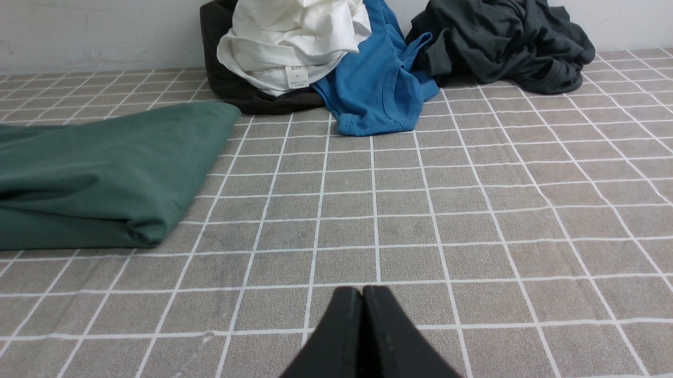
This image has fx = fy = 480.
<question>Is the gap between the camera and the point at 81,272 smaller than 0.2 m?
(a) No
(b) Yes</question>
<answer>(a)</answer>
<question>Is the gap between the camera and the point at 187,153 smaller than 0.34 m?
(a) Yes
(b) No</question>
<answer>(b)</answer>
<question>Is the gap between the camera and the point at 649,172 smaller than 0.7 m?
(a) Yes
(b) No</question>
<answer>(a)</answer>
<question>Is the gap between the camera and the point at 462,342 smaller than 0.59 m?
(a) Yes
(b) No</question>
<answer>(a)</answer>
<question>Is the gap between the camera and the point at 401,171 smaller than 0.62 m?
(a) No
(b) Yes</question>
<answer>(b)</answer>
